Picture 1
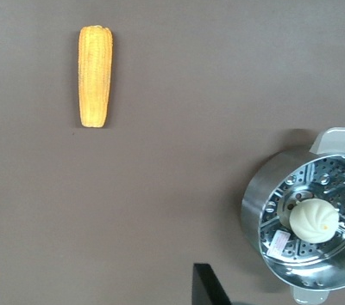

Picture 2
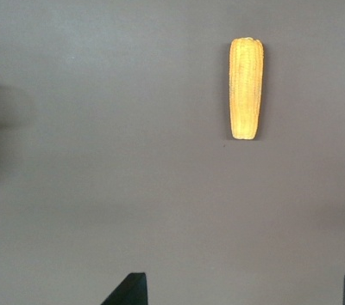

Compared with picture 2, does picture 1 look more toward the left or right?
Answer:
right
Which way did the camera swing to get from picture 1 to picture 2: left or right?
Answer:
left
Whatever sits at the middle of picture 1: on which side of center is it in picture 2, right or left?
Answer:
right
